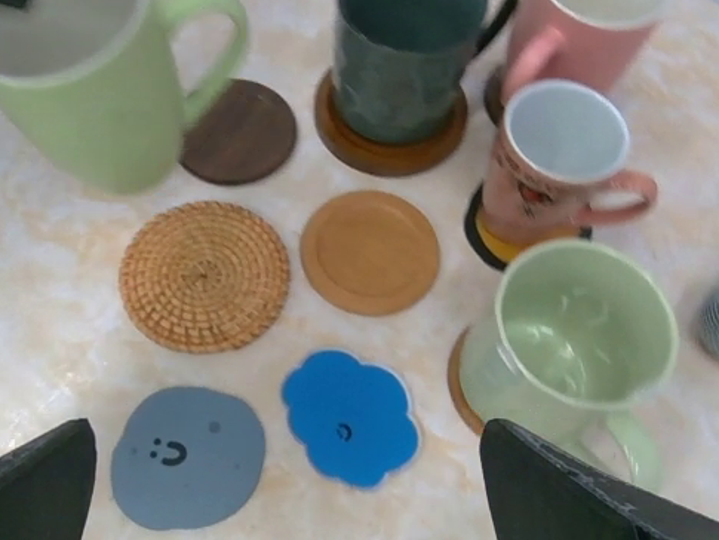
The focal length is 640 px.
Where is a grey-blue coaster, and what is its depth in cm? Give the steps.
Location: (189, 453)
Edges: (113, 459), (264, 459)
Size in pixels = 264 - 113 = 151 px
Real size ~ 8.6 cm
Depth = focal length * real size / size in pixels = 640 * 8.6 / 151 = 36.5 cm
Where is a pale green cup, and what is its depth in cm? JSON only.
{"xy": [89, 63], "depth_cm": 24.3}
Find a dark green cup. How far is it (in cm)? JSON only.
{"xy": [412, 30], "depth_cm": 42.2}
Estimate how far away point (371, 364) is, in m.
0.393
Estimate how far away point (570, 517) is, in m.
0.101
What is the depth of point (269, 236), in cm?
41.9
